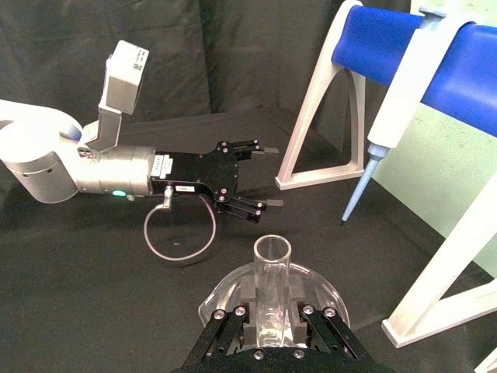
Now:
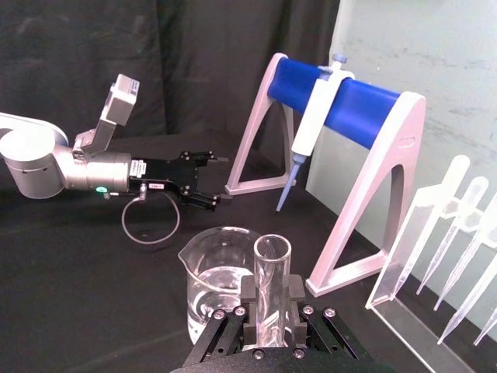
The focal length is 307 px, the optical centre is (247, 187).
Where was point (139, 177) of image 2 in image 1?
[163, 178]
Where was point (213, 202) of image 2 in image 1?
[257, 211]
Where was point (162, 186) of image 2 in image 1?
[193, 189]
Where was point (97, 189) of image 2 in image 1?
[113, 192]
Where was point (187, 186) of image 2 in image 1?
[223, 190]
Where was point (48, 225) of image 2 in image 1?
[72, 227]
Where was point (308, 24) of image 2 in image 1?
out of view
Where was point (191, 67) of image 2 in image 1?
[237, 33]
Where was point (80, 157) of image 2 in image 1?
[88, 155]
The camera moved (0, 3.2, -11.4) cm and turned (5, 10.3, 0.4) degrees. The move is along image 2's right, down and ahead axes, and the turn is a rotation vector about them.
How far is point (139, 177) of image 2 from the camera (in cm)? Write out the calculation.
Same point in image 1: (163, 178)
Lens distortion: small
Corrected for the turn = (163, 178) rotated by (-5, -10.3, -0.4) degrees = (100, 206)
Disparity in x = 100 - 139 = -39 px
Pixels from centre = 100 - 247 = -147 px
Depth = (focal length * move right - pixels from centre * move ahead) / disparity = (307 * 0 - (-147) * (-11.4)) / (-39) = (0 - 1675.8) / (-39) = -1675.8 / (-39) = 43.0 cm
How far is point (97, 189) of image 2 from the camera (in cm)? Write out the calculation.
Same point in image 1: (113, 192)
Lens distortion: small
Corrected for the turn = (113, 192) rotated by (-5, -10.3, -0.4) degrees = (40, 222)
Disparity in x = 40 - 97 = -57 px
Pixels from centre = 40 - 247 = -207 px
Depth = (focal length * move right - pixels from centre * move ahead) / disparity = (307 * 0 - (-207) * (-11.4)) / (-57) = (0 - 2359.8) / (-57) = -2359.8 / (-57) = 41.4 cm
